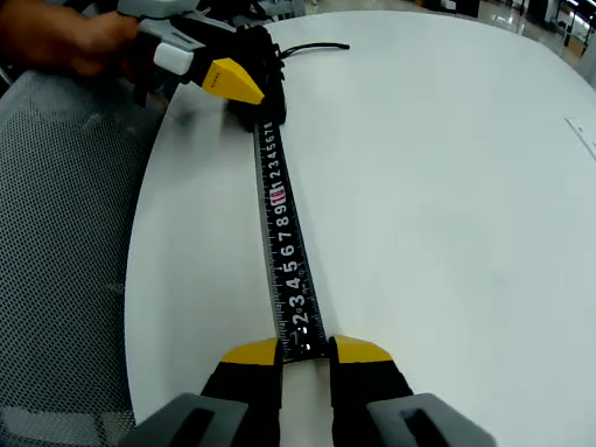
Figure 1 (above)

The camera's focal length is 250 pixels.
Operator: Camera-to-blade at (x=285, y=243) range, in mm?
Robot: 145 millimeters
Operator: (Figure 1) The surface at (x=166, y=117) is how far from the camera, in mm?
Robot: 274 millimeters
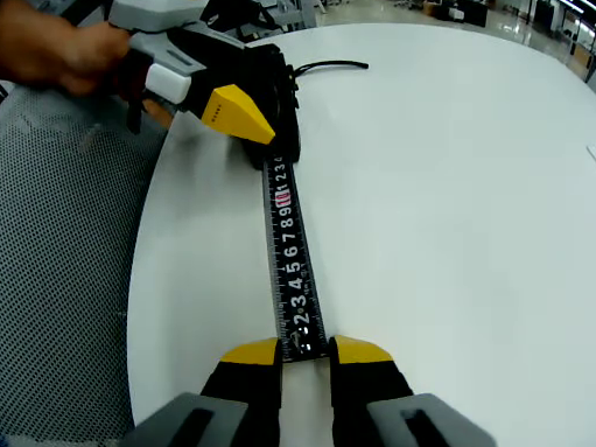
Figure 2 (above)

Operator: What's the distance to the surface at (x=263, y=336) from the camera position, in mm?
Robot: 134 millimeters
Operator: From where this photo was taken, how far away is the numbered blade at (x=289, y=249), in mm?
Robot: 143 millimeters
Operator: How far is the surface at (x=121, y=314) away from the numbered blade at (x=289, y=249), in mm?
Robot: 171 millimeters
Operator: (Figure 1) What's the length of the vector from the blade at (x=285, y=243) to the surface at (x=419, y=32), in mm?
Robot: 466 millimeters
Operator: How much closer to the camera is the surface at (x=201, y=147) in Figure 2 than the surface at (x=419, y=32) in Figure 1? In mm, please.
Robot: 78 millimeters
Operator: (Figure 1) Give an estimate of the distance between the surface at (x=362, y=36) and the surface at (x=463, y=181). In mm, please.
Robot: 312 millimeters
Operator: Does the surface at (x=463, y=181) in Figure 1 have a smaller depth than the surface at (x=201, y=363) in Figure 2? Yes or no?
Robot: no
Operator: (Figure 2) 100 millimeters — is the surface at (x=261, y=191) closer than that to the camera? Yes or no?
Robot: no
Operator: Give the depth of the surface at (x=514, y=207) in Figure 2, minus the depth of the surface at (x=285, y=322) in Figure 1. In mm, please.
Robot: 23 millimeters
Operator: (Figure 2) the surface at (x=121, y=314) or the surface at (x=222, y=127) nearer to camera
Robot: the surface at (x=222, y=127)
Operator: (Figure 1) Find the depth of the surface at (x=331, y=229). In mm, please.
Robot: 160 millimeters
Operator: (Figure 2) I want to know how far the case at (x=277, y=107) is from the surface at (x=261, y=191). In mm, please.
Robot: 65 millimeters
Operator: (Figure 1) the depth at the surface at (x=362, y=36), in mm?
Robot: 308 millimeters
